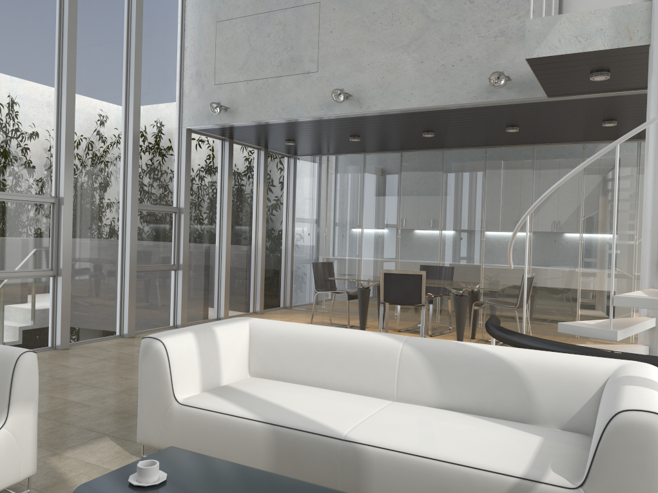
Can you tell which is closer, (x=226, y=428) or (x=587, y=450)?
(x=587, y=450)

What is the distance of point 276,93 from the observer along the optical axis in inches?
274

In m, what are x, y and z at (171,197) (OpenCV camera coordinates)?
(-2.10, -0.65, 7.59)

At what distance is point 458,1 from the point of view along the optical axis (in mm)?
5902

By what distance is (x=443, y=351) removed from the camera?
10.3 feet

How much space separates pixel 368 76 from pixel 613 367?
4.47 meters

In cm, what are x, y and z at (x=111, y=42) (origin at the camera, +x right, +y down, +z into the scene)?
(-254, -237, 665)

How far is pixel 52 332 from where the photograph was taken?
610 cm

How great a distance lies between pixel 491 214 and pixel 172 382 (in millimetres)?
6354

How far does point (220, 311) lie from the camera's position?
851 centimetres

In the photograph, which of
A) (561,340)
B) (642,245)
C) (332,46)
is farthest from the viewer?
(561,340)

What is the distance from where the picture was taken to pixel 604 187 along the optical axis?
7.74m

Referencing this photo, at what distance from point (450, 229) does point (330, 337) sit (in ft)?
18.5

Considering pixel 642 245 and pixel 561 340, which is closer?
pixel 642 245

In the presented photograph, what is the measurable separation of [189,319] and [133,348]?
1764 millimetres

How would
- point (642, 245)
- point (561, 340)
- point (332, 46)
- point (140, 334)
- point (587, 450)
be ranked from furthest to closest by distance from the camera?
point (561, 340)
point (140, 334)
point (332, 46)
point (642, 245)
point (587, 450)

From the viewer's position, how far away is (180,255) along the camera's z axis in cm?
768

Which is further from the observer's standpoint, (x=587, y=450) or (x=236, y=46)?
(x=236, y=46)

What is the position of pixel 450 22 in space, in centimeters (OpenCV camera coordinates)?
(127, -232, 594)

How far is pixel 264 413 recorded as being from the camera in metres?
2.90

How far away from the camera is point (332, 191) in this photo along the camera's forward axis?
31.8 ft

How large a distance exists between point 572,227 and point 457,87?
3.18 m

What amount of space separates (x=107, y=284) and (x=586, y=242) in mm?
6250
